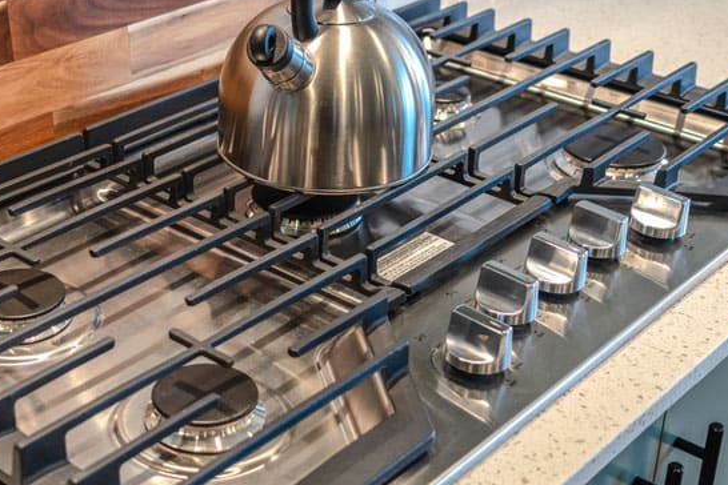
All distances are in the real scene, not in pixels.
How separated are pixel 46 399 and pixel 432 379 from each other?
28 centimetres

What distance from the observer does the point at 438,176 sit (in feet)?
4.14

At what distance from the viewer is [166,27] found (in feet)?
4.39

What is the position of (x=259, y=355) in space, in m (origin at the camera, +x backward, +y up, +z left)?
(-1.01, -0.09, 0.08)

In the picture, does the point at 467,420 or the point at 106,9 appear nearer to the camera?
the point at 467,420

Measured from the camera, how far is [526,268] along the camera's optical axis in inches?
42.8

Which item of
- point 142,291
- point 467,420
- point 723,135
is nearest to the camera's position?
point 467,420

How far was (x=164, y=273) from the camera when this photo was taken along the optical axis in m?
1.11

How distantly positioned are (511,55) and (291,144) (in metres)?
0.49

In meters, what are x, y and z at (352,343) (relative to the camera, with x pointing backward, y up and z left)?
(-0.98, -0.07, 0.01)

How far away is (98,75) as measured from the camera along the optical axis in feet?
4.19

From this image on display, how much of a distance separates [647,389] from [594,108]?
0.52 meters

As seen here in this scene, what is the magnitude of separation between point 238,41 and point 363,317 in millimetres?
280

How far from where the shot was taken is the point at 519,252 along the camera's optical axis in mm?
1144

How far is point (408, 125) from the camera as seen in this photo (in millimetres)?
1090

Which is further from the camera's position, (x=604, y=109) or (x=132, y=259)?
(x=604, y=109)

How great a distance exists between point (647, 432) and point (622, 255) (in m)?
0.16

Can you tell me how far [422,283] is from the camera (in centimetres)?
106

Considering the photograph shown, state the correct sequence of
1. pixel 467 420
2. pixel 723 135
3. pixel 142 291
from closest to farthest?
1. pixel 467 420
2. pixel 142 291
3. pixel 723 135

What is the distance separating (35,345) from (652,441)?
48 centimetres

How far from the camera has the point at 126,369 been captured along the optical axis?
99 centimetres

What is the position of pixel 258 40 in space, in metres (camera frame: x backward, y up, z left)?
(-1.01, 0.15, 0.08)
